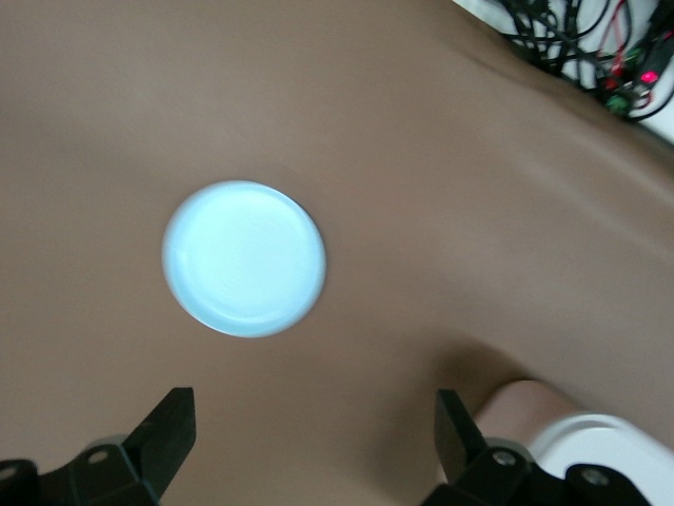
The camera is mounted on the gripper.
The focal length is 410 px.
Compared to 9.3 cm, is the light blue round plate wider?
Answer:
Yep.
